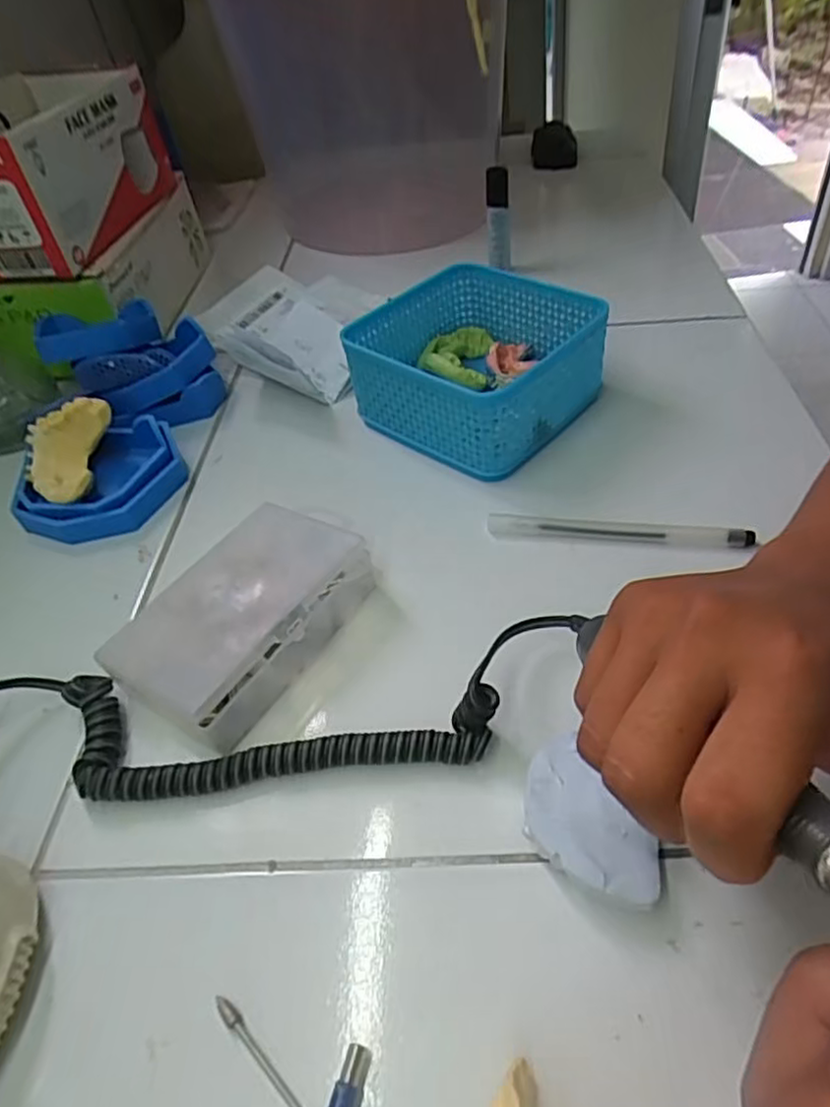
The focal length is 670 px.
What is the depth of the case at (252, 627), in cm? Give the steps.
Endpoints: (330, 522), (157, 714)
Real span ≈ 12.5 cm
Span in the image = √((330 - 157)² + (714 - 522)²) = 258 px
Depth = focal length · real span / span in the image = 670 · 12.5 / 258 = 32.5 cm
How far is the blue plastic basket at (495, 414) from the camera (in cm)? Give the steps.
Endpoints: (343, 349), (605, 349)
Real span ≈ 17.3 cm
Span in the image = 605 - 343 = 262 px
Depth = focal length · real span / span in the image = 670 · 17.3 / 262 = 44.2 cm
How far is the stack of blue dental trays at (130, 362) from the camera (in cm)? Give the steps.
Endpoints: (37, 350), (215, 350)
Real span ≈ 12.4 cm
Span in the image = 215 - 37 = 178 px
Depth = focal length · real span / span in the image = 670 · 12.4 / 178 = 46.7 cm
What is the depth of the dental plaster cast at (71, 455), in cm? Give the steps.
Endpoints: (70, 400), (70, 503)
Real span ≈ 6.2 cm
Span in the image = 503 - 400 = 103 px
Depth = focal length · real span / span in the image = 670 · 6.2 / 103 = 40.3 cm
